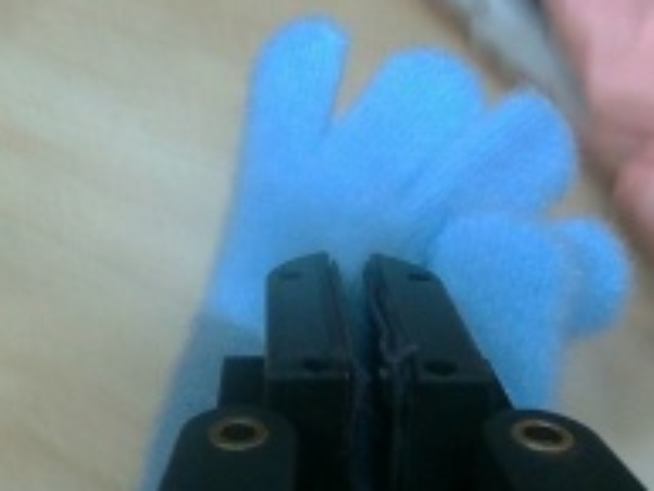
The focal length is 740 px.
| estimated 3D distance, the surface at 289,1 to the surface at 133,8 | 5.1 centimetres |
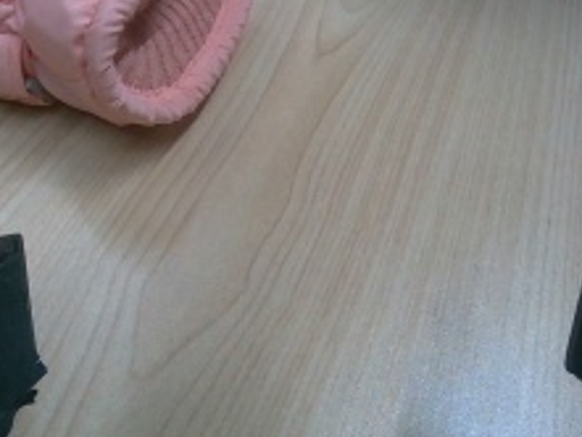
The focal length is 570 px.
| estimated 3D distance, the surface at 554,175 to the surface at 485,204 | 2.7 centimetres |
